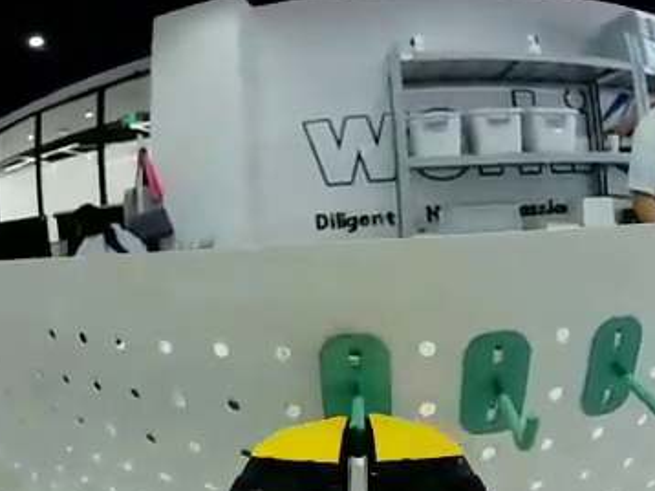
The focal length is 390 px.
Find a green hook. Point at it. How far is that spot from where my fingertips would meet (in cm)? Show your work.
Where the fingertips would meet: at (390, 394), depth ~ 12.8 cm
Green hook: at (354, 380), depth ~ 13.0 cm
Forward = object depth - fingertip depth = 13.0 - 12.8 = 0.2 cm
Right of the fingertips ~ -1.3 cm
Down from the fingertips ~ -0.5 cm
Distance = sqrt(forward**2 + right**2 + down**2) = sqrt(0.2**2 + (-1.3)**2 + (-0.5)**2) = 1.4 cm
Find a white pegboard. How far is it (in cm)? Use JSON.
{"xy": [132, 370], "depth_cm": 14.3}
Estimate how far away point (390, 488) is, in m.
0.070
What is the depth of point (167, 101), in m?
2.292
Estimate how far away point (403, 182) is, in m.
2.021
